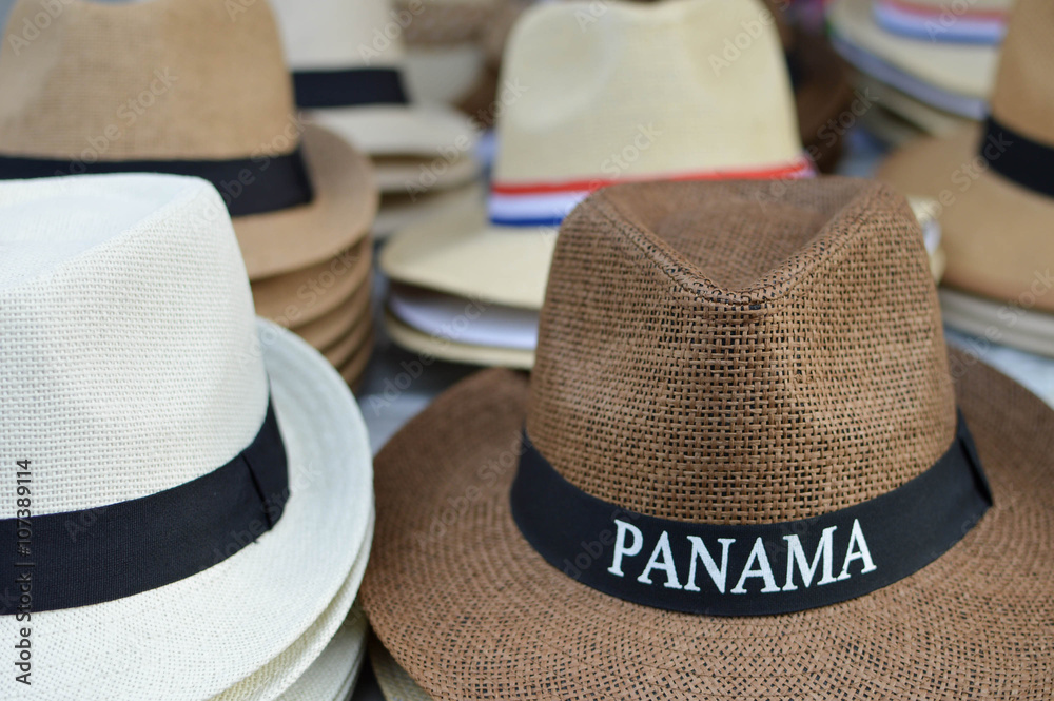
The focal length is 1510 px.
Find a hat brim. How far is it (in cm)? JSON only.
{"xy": [473, 257], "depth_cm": 80.5}
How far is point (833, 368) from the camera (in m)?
0.557
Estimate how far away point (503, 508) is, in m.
0.636
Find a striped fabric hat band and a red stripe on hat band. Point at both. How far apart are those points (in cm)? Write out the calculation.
Striped fabric hat band: pixel (577, 190), depth ≈ 78.1 cm
Red stripe on hat band: pixel (705, 175), depth ≈ 76.5 cm
Offset across the image ≈ 6.5 cm
Depth offset = 78.1 - 76.5 = 1.6 cm
Total distance = √(offset across the image² + depth offset²) = √(6.5² + 1.6²) = 6.7 cm
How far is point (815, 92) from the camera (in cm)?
104.5
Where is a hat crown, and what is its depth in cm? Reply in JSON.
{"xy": [742, 349], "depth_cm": 54.3}
